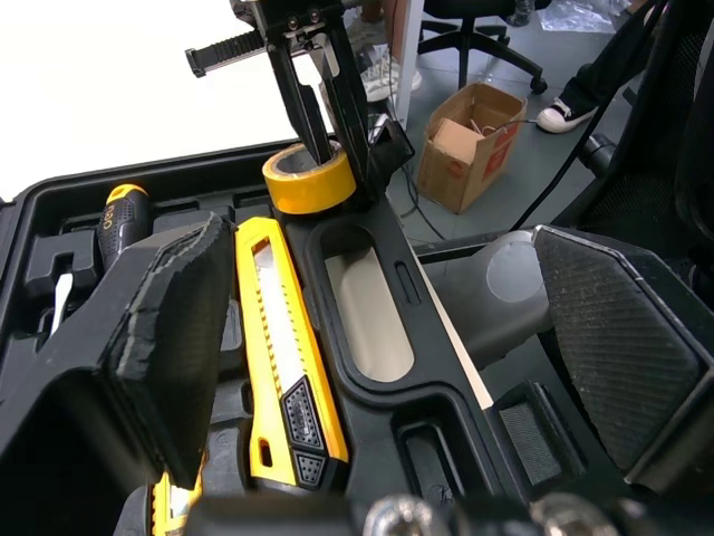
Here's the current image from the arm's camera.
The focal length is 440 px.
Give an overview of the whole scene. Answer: A black tool case lies open on a white surface, holding a yellow and black utility knife and other tools, while a second gripper reaches down to a roll of yellow tape. In the background there is a grey floor with an open cardboard box, the base of an office chair and people's feet in sneakers. Large dark gripper jaws frame the view from both sides.
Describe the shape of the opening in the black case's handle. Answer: It is a long slot with rounded ends.
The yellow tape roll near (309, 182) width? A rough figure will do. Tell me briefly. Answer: Somewhere near 4 centimeters.
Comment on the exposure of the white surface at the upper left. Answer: It is overexposed, appearing almost pure white with no visible detail.
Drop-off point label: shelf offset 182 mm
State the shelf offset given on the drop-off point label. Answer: The shelf offset is 182 mm.
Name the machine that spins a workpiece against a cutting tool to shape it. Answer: A lathe
